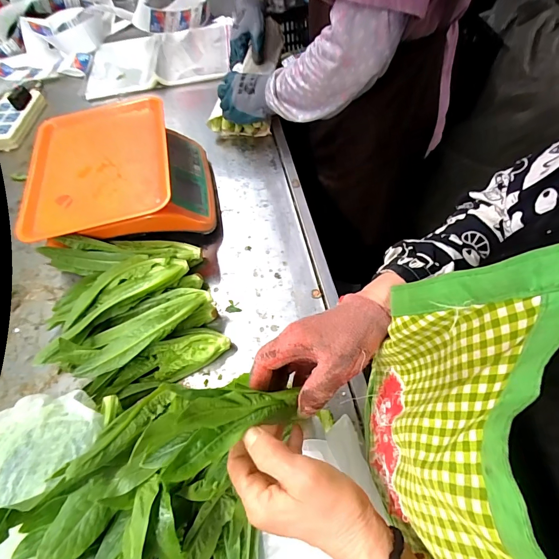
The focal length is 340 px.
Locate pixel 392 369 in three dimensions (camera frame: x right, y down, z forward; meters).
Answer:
(0.103, 0.081, 0.309)

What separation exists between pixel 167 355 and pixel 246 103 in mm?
479

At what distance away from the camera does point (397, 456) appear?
0.25 metres

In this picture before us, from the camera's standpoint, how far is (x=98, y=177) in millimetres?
561

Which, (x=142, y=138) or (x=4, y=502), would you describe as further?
(x=142, y=138)

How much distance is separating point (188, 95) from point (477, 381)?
894 mm

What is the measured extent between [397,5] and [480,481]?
0.49m

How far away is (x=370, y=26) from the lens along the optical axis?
0.42 meters

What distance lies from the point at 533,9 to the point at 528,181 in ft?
3.06

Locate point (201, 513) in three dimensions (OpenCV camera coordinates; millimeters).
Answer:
(-77, 230, 334)

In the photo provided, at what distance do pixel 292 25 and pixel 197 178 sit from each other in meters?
0.72

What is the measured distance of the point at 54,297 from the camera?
1.901 feet

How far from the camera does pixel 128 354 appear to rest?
453mm

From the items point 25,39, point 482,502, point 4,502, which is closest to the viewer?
point 482,502

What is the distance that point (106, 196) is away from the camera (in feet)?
1.78

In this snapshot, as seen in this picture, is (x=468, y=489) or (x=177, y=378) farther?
(x=177, y=378)

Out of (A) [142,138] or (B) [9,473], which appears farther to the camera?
(A) [142,138]

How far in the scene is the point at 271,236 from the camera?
612 mm

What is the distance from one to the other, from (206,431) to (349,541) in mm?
124

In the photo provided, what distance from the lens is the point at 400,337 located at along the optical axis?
0.857ft

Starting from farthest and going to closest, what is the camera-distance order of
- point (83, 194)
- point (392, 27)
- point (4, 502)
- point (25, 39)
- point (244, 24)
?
point (25, 39)
point (244, 24)
point (83, 194)
point (392, 27)
point (4, 502)

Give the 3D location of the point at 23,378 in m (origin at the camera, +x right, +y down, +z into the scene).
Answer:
(-0.387, 0.149, 0.515)

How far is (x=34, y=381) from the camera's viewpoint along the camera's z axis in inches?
20.07
